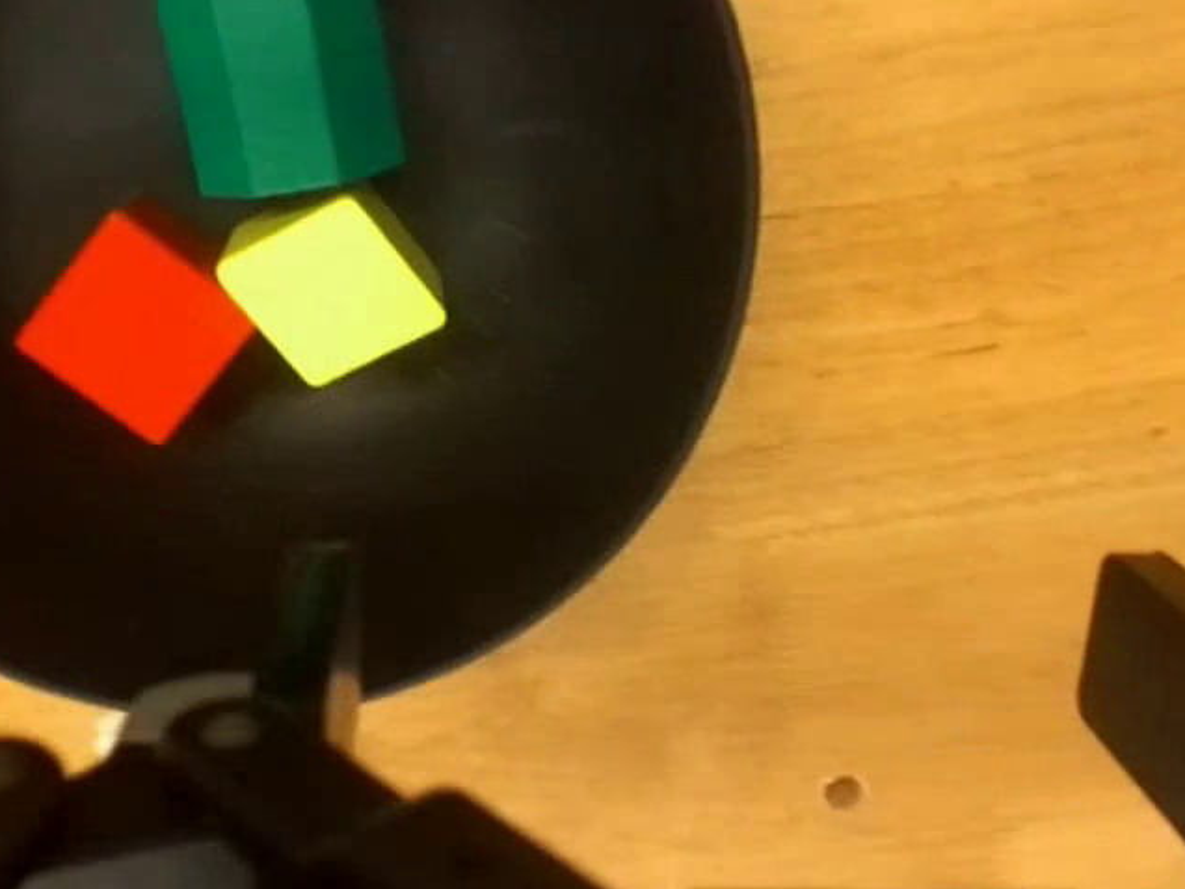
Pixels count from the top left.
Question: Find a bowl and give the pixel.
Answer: x=568, y=374

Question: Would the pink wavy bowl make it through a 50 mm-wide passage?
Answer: not found

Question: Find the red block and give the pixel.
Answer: x=138, y=326

